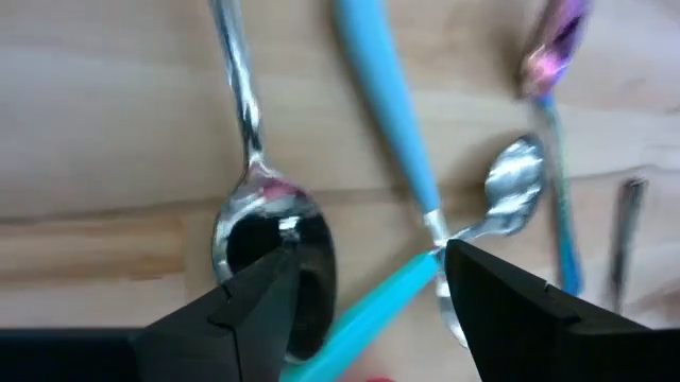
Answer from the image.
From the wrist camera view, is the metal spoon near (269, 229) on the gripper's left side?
yes
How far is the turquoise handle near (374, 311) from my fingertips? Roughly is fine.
3cm
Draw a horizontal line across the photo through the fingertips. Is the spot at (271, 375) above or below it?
below
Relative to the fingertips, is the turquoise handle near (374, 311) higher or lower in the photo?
lower
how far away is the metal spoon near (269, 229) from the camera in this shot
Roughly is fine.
11cm
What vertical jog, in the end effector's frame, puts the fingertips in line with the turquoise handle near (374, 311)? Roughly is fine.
3cm down
